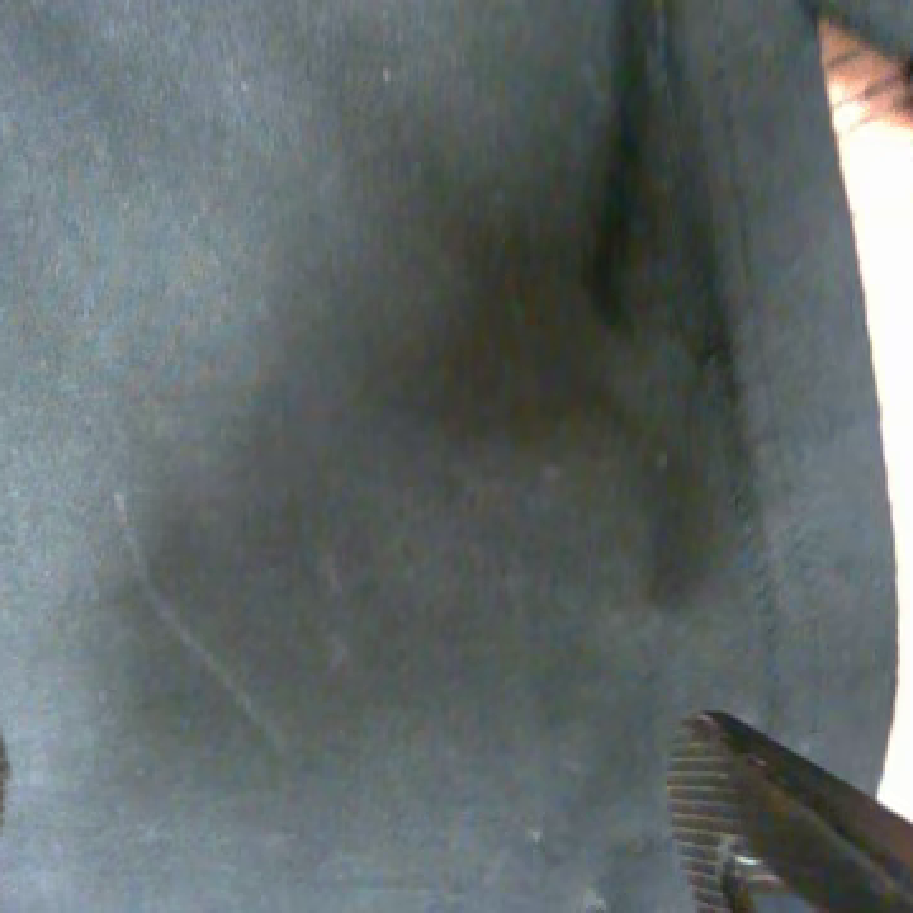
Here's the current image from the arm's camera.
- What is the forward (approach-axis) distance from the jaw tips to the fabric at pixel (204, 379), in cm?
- roughly 4.8 cm
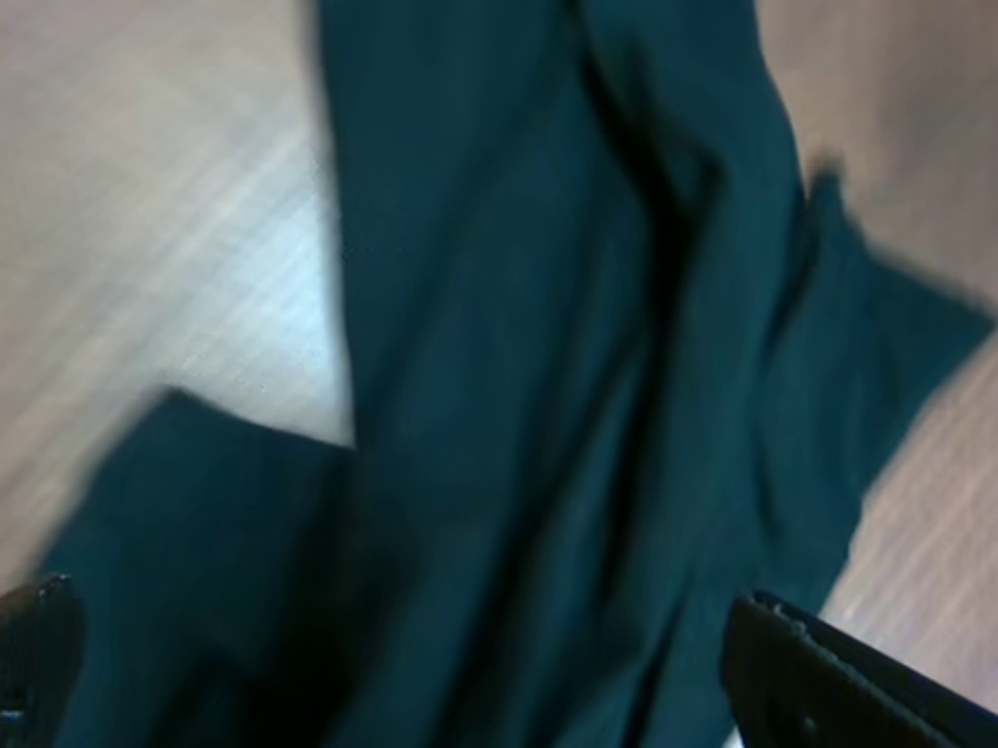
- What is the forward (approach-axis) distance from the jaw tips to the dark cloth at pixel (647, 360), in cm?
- roughly 17.6 cm
